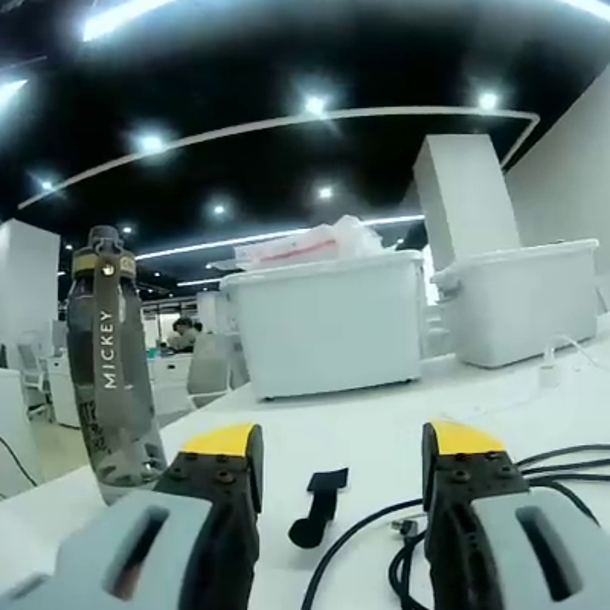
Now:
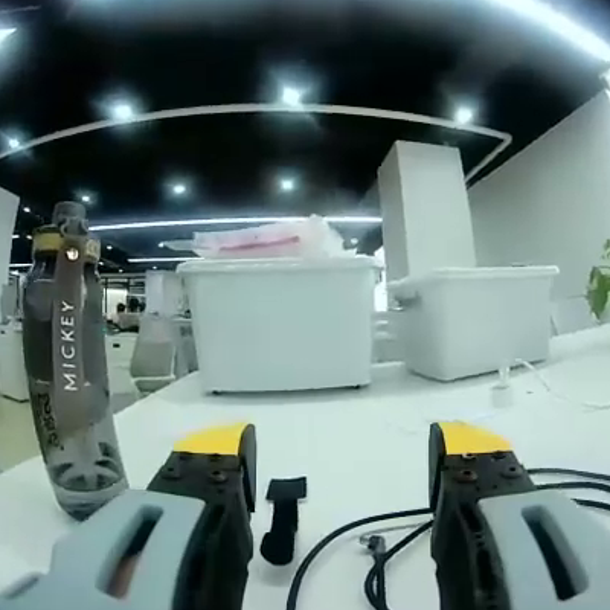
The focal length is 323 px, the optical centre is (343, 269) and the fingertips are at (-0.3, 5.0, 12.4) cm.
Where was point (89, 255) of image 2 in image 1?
[124, 270]
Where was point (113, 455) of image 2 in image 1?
[158, 455]
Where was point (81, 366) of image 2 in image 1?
[120, 367]
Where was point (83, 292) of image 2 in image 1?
[121, 302]
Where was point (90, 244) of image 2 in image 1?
[124, 260]
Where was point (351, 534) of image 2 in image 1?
[384, 520]
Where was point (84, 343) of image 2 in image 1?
[123, 347]
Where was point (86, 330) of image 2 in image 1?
[125, 336]
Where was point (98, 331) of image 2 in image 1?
[137, 337]
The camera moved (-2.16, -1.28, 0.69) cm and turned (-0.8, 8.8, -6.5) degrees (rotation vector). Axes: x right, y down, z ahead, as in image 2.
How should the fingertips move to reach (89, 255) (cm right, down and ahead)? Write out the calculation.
Same point in image 1: (124, 270)
Lens distortion: too large to triangulate
Estimated depth ≈ 17.7 cm
Right of the camera ≈ -18.2 cm
Down from the camera ≈ -1.0 cm
From the fingertips = (right, down, depth) − fingertips = (-18.2, -1.0, 17.7) − (-0.3, 5.0, 12.4) = (-17.9, -6.0, 5.3) cm
Would closing now pinch that exact spot? no
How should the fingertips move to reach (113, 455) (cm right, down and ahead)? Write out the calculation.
Same point in image 1: (158, 455)
Lens distortion: too large to triangulate
Estimated depth ≈ 17.3 cm
Right of the camera ≈ -18.2 cm
Down from the camera ≈ 14.7 cm
From the fingertips = (right, down, depth) − fingertips = (-18.2, 14.7, 17.3) − (-0.3, 5.0, 12.4) = (-17.9, 9.7, 4.9) cm
Would closing now pinch that exact spot? no
